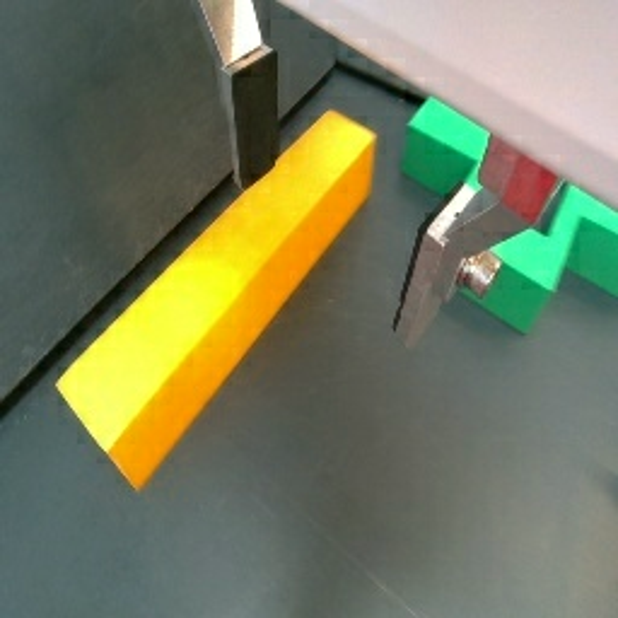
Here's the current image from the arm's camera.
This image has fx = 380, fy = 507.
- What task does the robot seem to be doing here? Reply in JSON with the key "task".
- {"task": "positioning the open gripper around a long block, apparently to grasp or release it"}
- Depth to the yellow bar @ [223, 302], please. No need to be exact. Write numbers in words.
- Eighteen centimetres
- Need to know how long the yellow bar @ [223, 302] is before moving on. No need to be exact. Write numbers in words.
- Twenty centimetres
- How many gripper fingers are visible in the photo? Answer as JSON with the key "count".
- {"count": 2}
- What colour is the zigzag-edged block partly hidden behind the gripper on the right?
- The block is green.
